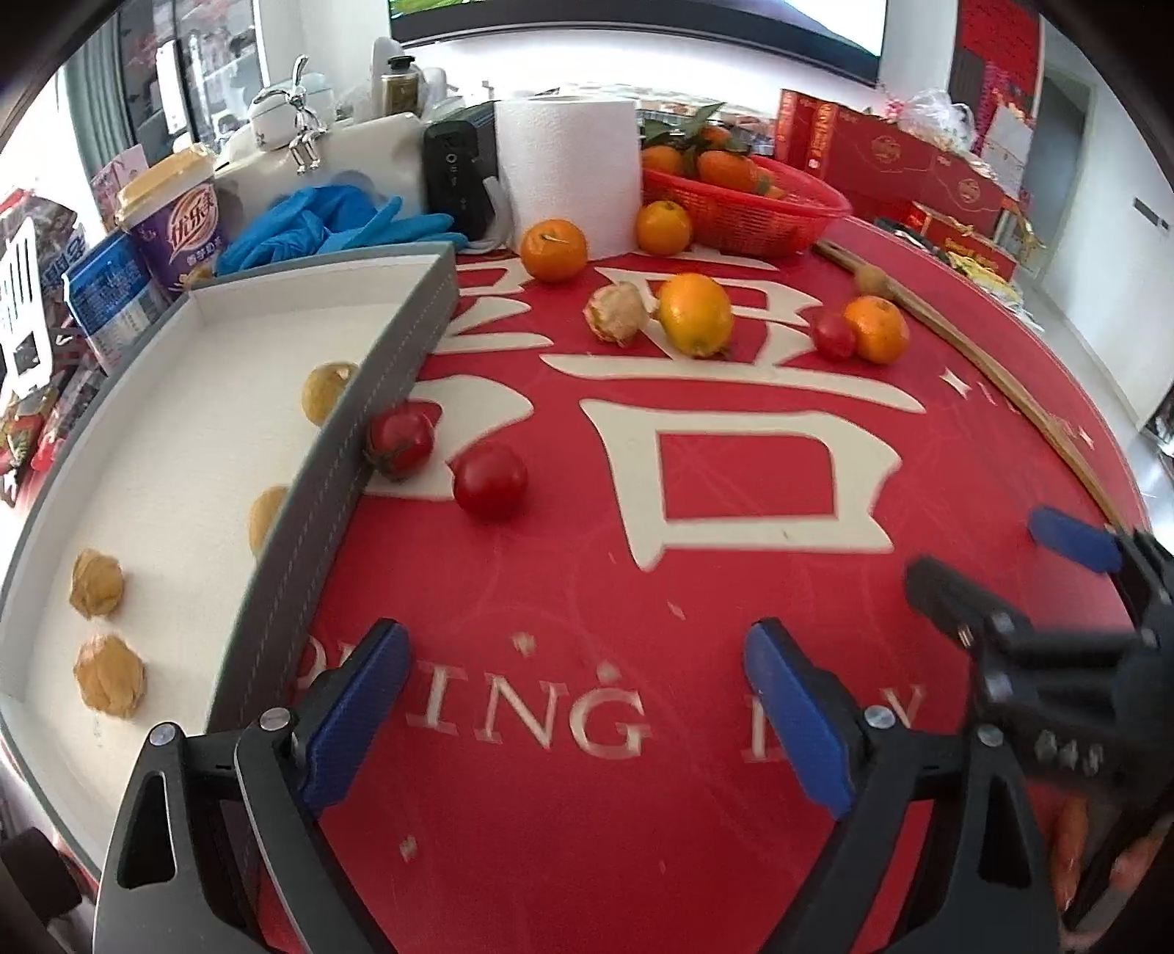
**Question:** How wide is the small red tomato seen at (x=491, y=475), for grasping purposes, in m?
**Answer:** 0.022

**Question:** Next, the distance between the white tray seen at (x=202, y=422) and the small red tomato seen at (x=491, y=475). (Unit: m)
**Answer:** 0.168

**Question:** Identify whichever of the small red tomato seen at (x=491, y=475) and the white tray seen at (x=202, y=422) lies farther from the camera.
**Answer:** white tray

